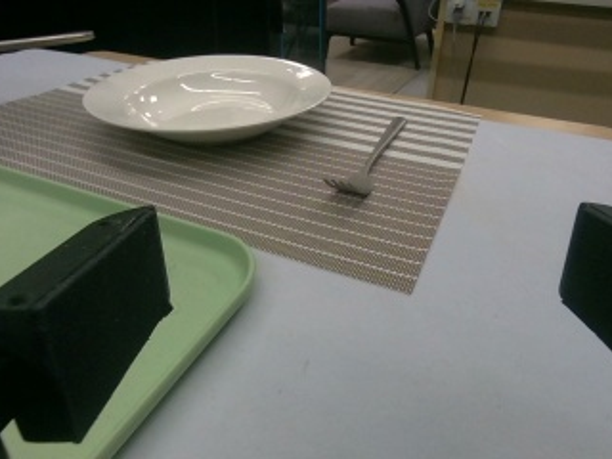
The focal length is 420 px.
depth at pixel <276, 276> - 22.6 cm.
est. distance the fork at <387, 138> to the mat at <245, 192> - 14.5 cm.
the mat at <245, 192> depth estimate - 29.7 cm.
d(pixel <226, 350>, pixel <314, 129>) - 25.5 cm.
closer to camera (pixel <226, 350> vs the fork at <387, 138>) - Pixel <226, 350>.
